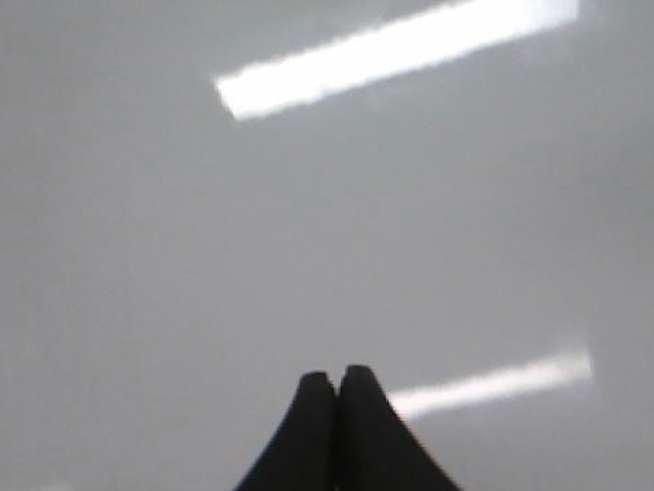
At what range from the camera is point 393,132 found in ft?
1.15

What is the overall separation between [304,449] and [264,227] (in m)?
0.27

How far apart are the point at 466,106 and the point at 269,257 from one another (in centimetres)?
12.8

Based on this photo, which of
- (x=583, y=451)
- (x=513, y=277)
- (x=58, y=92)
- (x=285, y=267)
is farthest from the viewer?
(x=58, y=92)

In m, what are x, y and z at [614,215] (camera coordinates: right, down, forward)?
(0.136, -0.014, 0.316)

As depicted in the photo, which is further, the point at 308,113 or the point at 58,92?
the point at 58,92

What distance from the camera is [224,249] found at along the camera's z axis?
0.35 meters

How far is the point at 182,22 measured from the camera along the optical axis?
39.7 centimetres

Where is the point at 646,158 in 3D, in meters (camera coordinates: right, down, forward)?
(0.153, -0.042, 0.321)

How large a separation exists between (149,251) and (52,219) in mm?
62

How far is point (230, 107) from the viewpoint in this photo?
0.38 metres

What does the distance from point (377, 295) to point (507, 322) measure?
0.06 meters

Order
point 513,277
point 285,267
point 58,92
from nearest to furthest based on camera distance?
point 513,277 < point 285,267 < point 58,92

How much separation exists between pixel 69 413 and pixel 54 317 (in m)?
0.05

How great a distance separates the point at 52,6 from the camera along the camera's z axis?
41.7 cm

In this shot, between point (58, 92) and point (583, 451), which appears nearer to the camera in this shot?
point (583, 451)

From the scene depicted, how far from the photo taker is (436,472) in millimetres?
82

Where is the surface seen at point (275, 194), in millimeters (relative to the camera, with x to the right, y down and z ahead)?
(-27, -27, 354)

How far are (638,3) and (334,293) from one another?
0.708 feet

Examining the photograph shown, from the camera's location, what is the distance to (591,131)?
12.99 inches

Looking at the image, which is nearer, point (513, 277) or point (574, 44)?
point (513, 277)

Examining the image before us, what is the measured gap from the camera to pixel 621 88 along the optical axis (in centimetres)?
33.3

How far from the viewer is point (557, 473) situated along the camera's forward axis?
0.960ft
